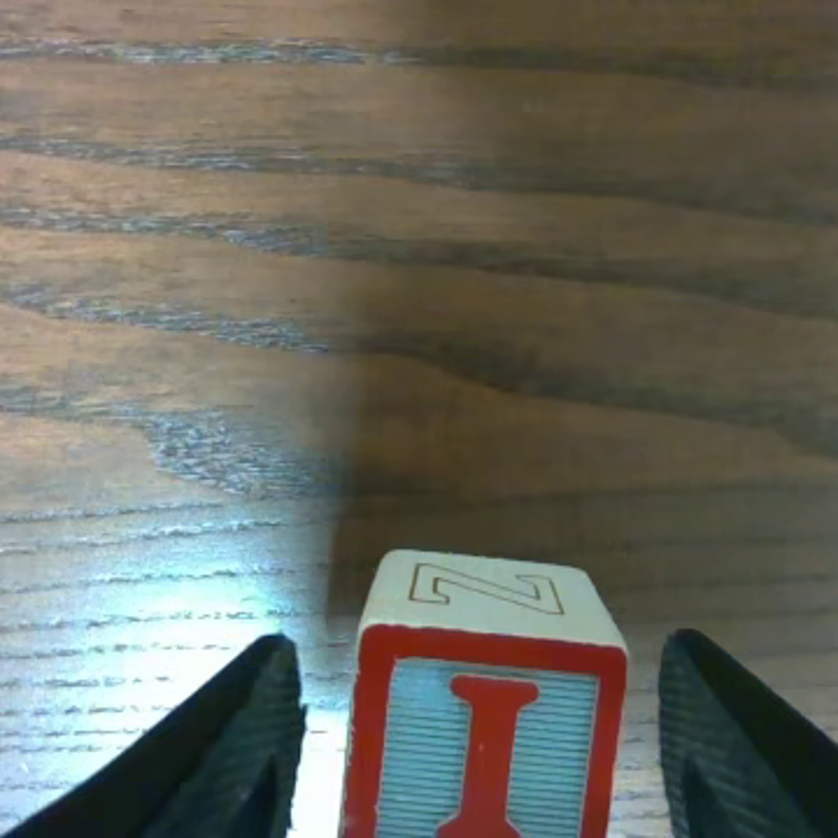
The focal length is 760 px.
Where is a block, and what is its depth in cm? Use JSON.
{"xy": [485, 729], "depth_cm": 8.1}
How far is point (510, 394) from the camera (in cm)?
11.0
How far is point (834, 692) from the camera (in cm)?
11.4
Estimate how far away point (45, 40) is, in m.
0.104
